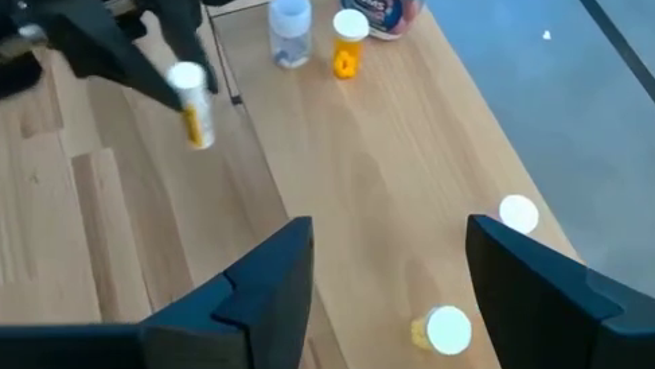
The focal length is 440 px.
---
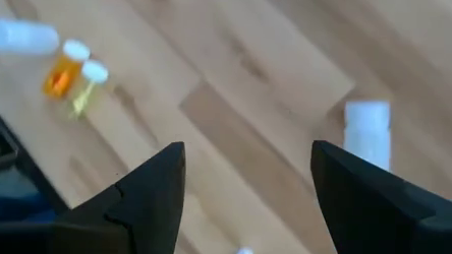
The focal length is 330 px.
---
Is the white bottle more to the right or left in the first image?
left
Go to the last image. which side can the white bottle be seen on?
left
